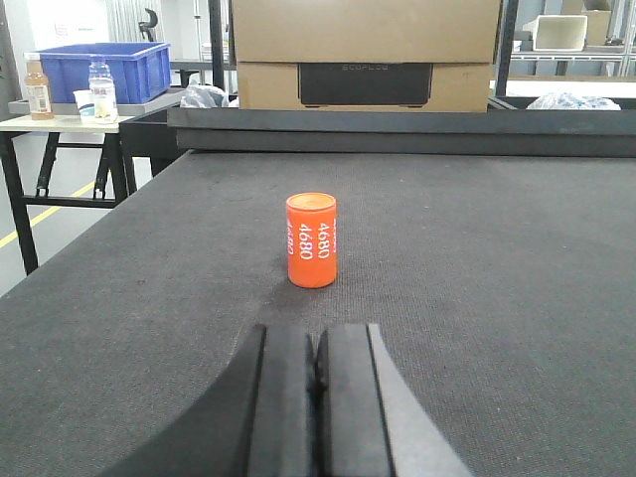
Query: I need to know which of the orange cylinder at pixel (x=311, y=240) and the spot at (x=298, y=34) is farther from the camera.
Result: spot at (x=298, y=34)
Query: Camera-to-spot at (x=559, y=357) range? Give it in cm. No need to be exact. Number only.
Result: 37
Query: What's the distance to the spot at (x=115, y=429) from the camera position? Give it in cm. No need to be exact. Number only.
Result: 30
